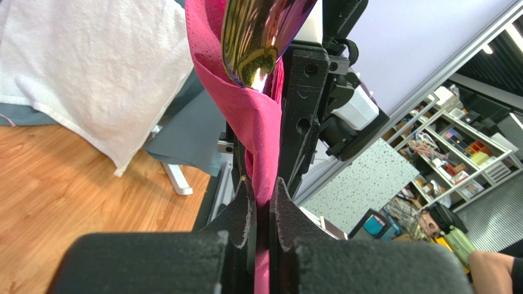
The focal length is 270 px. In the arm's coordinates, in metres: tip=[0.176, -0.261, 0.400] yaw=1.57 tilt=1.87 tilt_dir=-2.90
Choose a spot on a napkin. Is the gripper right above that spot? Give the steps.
Napkin: pixel (254, 123)
Where the gripper would land: below the picture
Offset right in the picture ≈ -0.031 m
Offset up in the picture ≈ -0.025 m (as if seen from straight overhead; perspective puts the point's pixel above the landing spot)
Picture right, in the arm's axes = (cos(yaw), sin(yaw)) = (cos(1.57), sin(1.57)) = (0.001, 1.000)
Picture up, in the arm's axes = (-sin(yaw), cos(yaw)) = (-1.000, 0.001)
Move = offset right × picture right + offset up × picture up = -0.031 × (0.001, 1.000) + (-0.025) × (-1.000, 0.001) = (0.025, -0.031) m
Target = tip + move = (0.176, -0.261) + (0.025, -0.031) = (0.201, -0.292) m
Distance to move = √(0.025² + (-0.031)²) = 0.040 m
Lined up (within 0.02 m)? 0.040 ≥ 0.02, so no
